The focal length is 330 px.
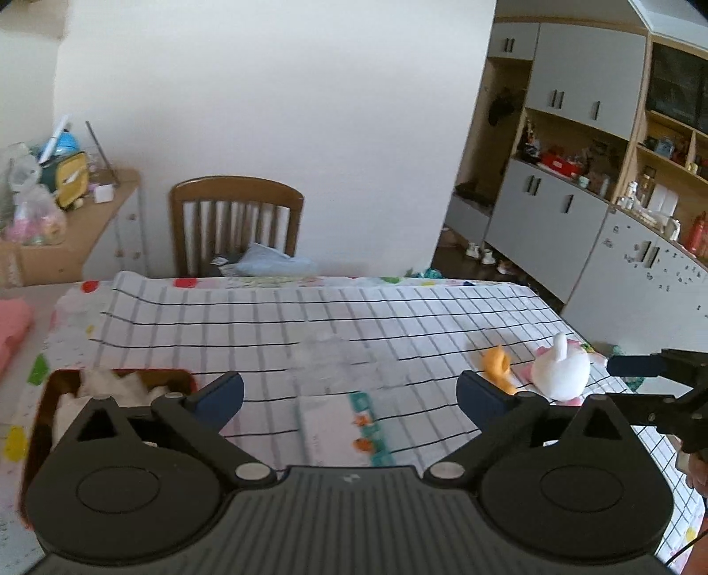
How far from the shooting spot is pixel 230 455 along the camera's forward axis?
0.211 ft

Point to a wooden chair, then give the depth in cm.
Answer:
(236,220), 110.6 cm

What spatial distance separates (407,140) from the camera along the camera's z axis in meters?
1.22

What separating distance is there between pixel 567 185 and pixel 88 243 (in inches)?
103.62

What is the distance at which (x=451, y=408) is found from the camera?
414 millimetres

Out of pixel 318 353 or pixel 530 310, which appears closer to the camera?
pixel 318 353

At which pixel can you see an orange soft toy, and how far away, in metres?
[497,364], 0.468 metres

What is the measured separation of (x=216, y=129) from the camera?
952 millimetres

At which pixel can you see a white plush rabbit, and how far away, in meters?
(559, 369), 0.419 meters

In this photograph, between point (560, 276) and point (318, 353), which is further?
point (560, 276)

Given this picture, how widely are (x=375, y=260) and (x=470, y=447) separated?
144.8cm

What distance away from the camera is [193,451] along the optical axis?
0.214 ft

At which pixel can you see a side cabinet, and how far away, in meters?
(89, 220), 0.613 meters

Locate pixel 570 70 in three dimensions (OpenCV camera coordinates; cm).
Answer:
(163.3, -167.6, 162.1)

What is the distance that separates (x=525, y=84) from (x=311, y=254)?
8.718 feet

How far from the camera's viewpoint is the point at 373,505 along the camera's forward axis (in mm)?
50

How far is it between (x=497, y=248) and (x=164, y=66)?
2.71 metres

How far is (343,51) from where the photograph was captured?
36.76 inches

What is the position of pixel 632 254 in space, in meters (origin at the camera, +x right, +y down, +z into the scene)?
(1.792, -0.258, 1.532)

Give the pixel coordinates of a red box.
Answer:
[44, 408]

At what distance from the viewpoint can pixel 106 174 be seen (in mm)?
798

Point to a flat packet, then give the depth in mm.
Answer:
(340,424), 341 mm

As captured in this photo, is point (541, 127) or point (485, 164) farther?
point (485, 164)
